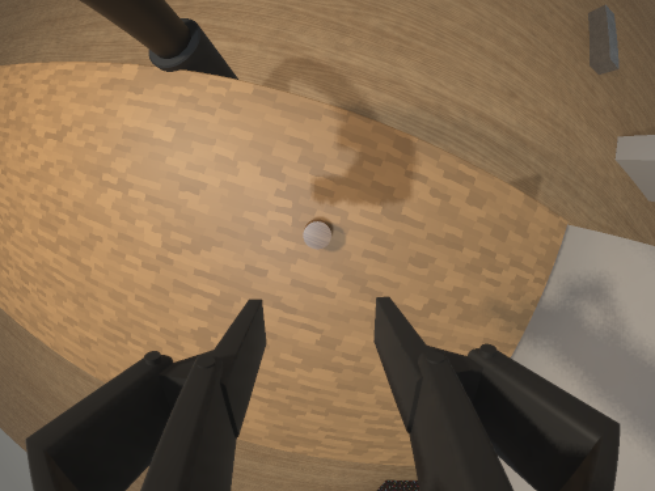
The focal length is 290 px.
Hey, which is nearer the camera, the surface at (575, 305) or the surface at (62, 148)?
surface at (62, 148)

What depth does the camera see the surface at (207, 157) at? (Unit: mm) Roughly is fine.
367

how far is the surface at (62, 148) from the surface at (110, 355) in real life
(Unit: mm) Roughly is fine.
405

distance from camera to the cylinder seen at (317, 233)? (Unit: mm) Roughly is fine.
367

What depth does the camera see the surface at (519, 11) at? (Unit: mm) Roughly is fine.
1013

